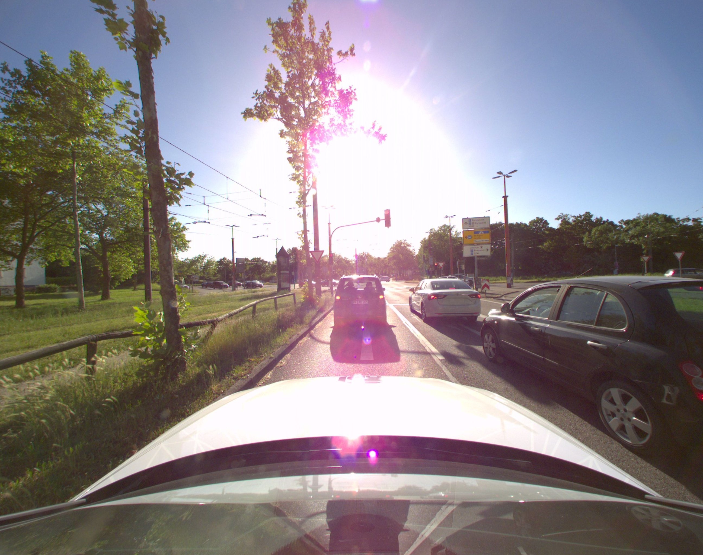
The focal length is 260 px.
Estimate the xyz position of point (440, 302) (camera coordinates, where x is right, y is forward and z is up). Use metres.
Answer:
(2.64, 8.25, -0.82)

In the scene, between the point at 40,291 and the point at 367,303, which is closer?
the point at 367,303

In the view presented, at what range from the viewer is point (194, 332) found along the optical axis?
3.90 meters

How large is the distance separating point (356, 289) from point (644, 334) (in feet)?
26.1

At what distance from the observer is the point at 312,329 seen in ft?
25.1

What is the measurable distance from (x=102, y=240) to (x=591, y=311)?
3753cm

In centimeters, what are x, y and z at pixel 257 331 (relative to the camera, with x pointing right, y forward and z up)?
(-247, 658, -137)

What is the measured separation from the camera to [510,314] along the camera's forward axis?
13.8 ft

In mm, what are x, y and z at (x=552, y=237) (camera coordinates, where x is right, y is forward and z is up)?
(46512, 62442, 8923)

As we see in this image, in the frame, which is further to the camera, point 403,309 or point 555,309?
point 403,309

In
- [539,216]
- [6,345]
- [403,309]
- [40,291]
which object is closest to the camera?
[6,345]

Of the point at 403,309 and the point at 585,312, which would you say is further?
the point at 403,309

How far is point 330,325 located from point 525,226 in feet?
246

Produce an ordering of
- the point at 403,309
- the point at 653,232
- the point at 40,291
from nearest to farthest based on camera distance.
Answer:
the point at 403,309
the point at 653,232
the point at 40,291

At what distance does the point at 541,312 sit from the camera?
3.53m

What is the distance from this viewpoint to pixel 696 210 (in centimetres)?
3117

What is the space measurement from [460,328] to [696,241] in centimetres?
7630

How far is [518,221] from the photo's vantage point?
64.4 metres

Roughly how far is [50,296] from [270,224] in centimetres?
3026

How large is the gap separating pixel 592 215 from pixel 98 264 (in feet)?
296

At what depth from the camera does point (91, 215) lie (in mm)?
23637

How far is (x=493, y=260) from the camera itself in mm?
65548

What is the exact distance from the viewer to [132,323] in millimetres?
8911
